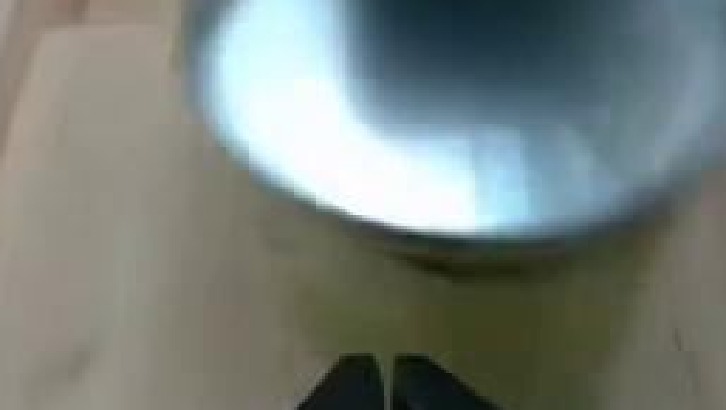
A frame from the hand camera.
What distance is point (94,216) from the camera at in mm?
232 millimetres
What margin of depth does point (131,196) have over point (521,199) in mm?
131 millimetres
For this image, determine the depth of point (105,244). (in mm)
226 millimetres
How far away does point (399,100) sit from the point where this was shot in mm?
113 millimetres
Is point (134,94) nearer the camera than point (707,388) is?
no
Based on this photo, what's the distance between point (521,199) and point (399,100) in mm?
20 millimetres
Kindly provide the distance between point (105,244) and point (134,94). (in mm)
51 millimetres
